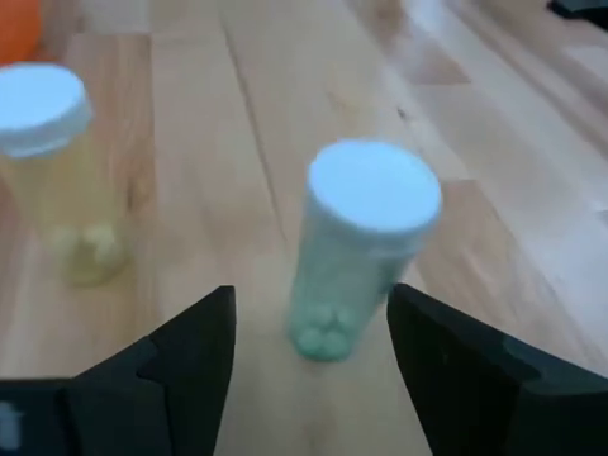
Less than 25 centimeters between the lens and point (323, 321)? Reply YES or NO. YES.
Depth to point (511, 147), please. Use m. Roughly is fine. Somewhere near 0.20 meters.
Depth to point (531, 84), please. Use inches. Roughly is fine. The depth is 10 inches.
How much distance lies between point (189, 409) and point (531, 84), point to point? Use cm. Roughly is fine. Around 26 centimeters.
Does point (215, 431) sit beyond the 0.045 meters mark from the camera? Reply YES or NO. YES.
